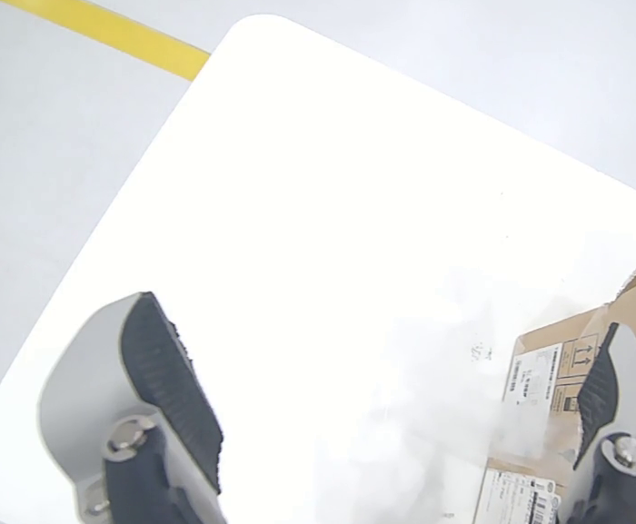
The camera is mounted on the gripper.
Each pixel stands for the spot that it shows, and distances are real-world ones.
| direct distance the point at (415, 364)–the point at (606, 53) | 1513 millimetres |
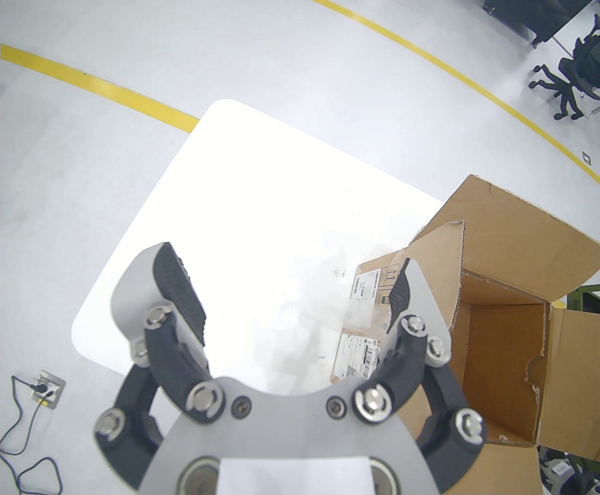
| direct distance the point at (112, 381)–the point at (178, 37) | 1828 millimetres |
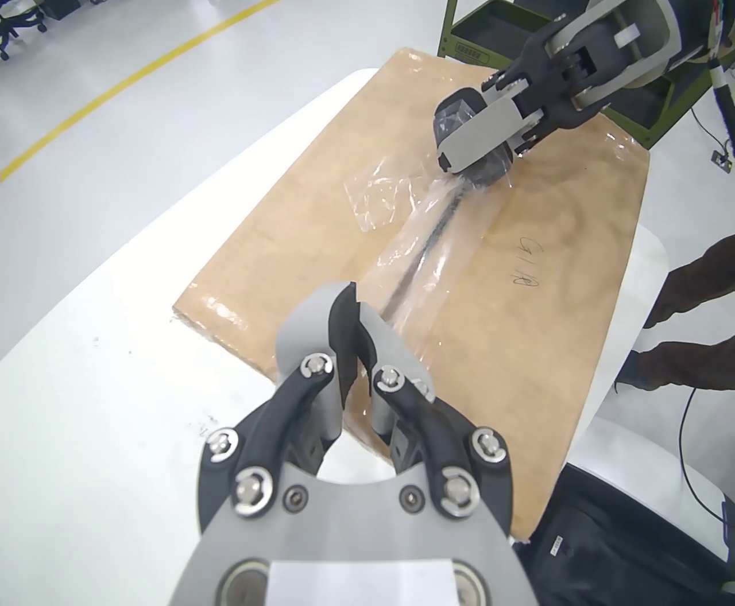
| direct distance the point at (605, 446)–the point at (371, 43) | 2134 millimetres |
